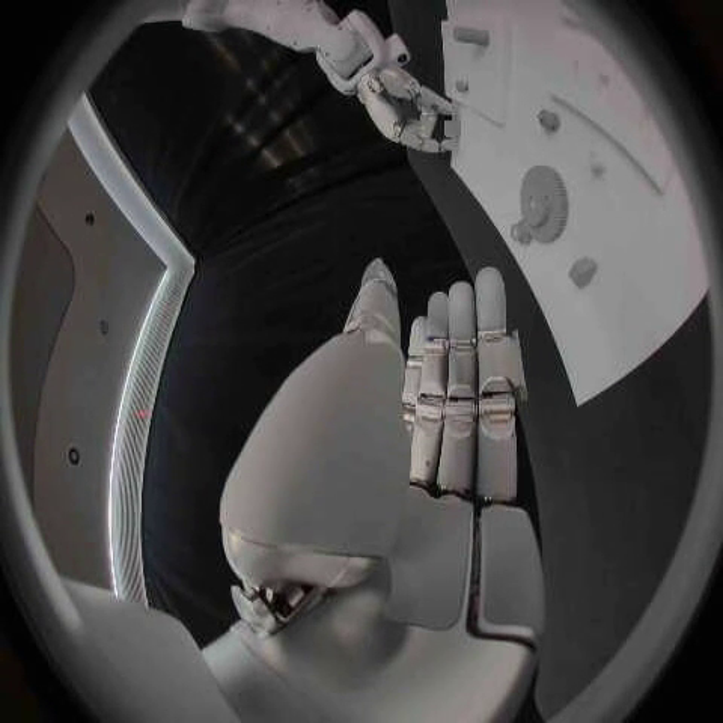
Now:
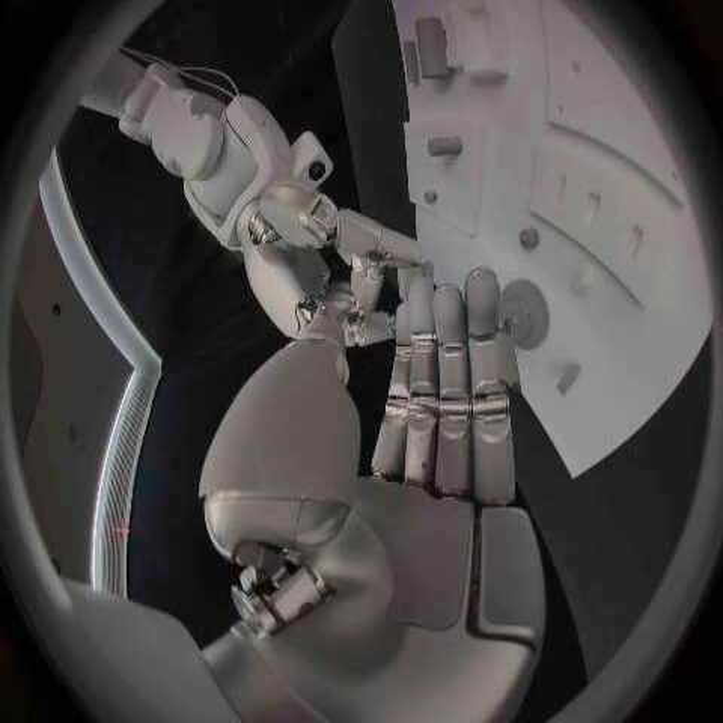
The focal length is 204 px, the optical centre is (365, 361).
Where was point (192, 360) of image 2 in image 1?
[225, 259]
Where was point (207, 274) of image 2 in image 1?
[243, 176]
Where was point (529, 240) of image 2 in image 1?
[549, 124]
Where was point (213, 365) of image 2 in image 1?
[245, 262]
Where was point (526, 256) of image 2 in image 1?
[547, 141]
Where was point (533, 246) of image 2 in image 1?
[554, 130]
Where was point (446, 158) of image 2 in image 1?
[475, 48]
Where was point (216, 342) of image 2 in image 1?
[249, 241]
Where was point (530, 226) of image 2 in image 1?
[551, 110]
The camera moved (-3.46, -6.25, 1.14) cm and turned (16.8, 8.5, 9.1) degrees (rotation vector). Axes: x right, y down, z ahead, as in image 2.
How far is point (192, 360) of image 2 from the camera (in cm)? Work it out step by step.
In image 1: (225, 259)
Lens distortion: too large to triangulate
Depth by eye ~ 109.6 cm
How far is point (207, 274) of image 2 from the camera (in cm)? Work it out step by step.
In image 1: (243, 176)
Lens distortion: too large to triangulate
Depth by eye ~ 106.4 cm
